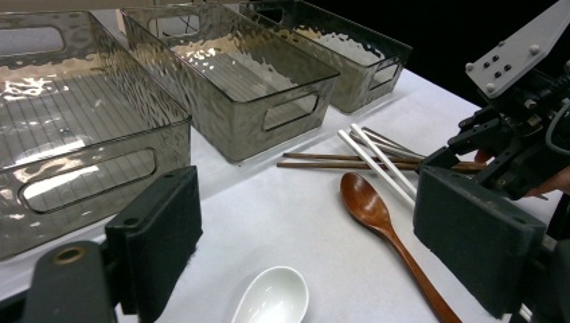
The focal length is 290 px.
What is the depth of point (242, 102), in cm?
26.0
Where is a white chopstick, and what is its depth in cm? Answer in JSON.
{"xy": [343, 135], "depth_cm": 36.5}
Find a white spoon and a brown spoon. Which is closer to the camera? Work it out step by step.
White spoon: at (273, 302), depth ≈ 20.2 cm
Brown spoon: at (364, 205), depth ≈ 27.6 cm
Comparison: 20.2 < 27.6
Closer to the camera: white spoon
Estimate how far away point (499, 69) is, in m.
0.212
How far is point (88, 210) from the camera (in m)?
0.218
